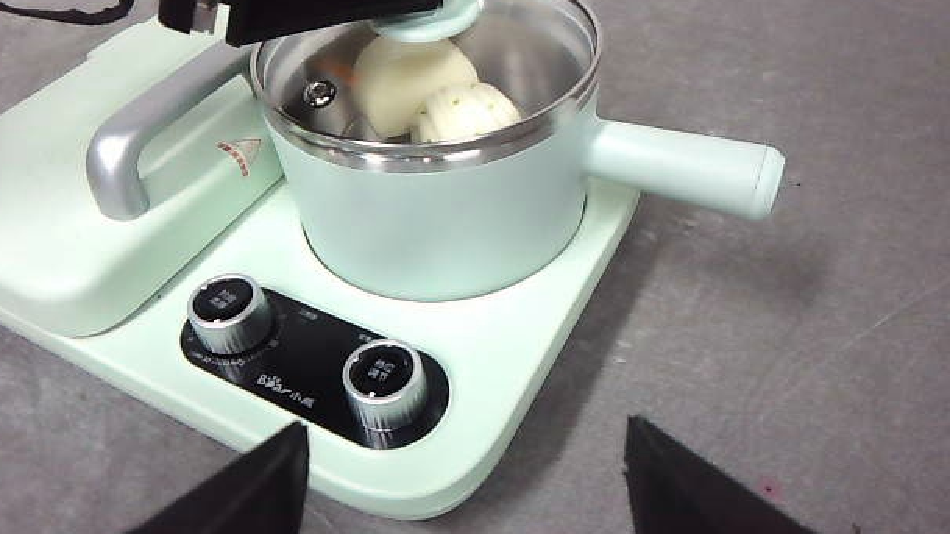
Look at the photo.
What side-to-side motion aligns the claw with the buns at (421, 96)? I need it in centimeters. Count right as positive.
-2.1

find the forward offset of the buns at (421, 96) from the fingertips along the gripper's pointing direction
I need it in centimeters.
25.6

